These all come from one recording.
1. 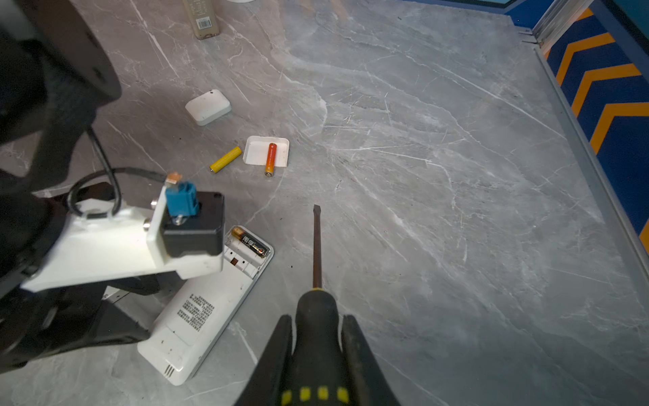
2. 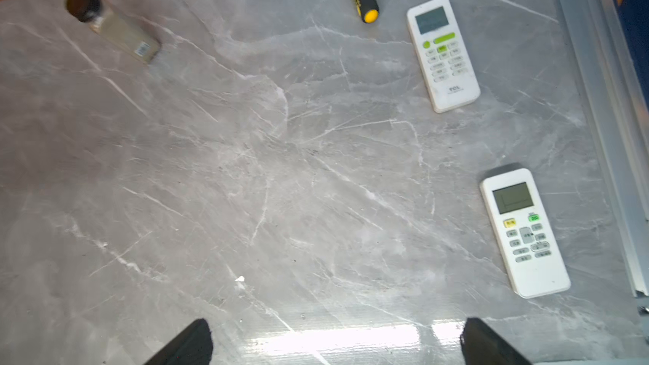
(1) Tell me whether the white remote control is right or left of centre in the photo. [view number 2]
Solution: right
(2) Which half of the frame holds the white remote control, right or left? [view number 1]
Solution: left
